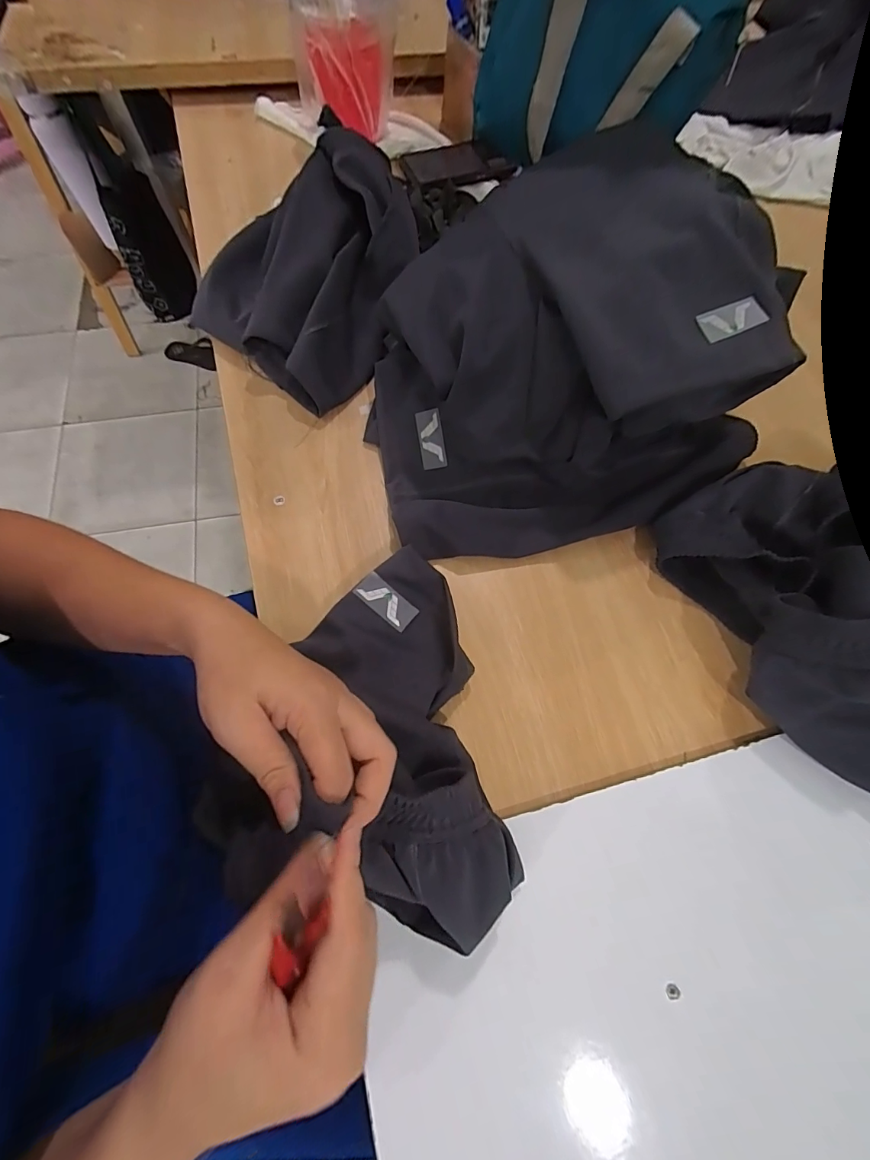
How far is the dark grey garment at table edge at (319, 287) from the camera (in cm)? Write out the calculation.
Edges: (385, 154), (237, 353)
True size ≈ 28.1 cm
Size in pixels = √((385 − 237)² + (353 − 154)²) = 248 px
Focal length ≈ 450 px
Depth = focal length × true size ÷ size in pixels = 450 × 28.1 ÷ 248 = 51.0 cm
